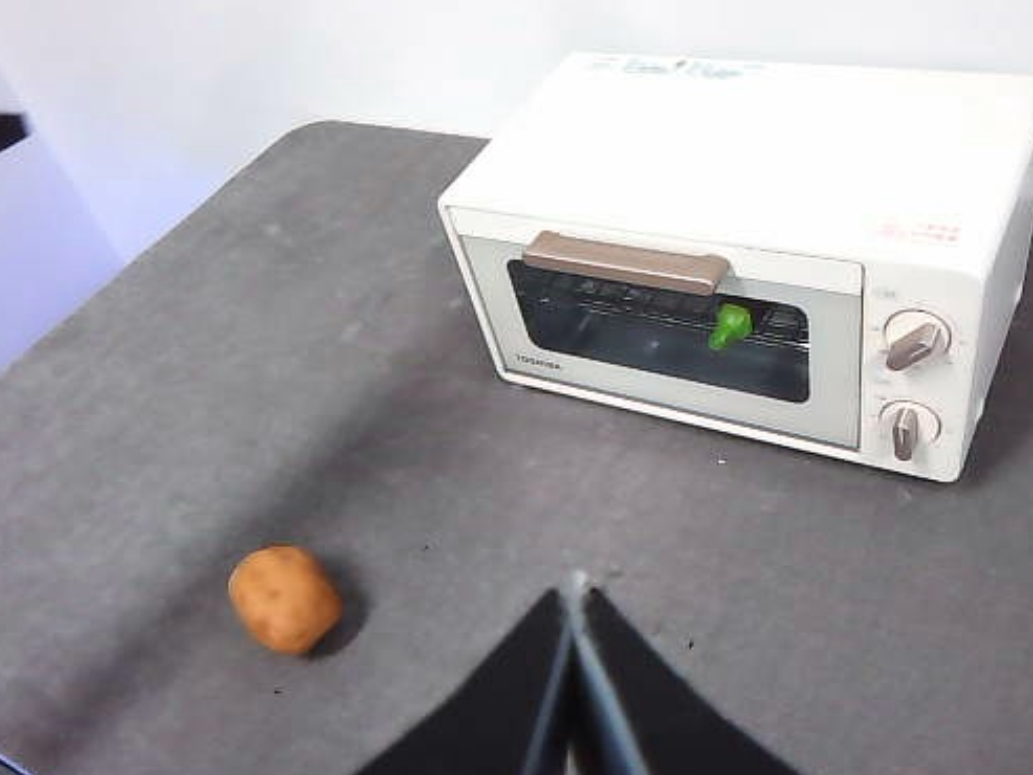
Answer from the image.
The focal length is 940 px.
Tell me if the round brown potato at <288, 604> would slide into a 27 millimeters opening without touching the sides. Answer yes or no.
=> No
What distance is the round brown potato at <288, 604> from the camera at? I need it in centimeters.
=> 62.4
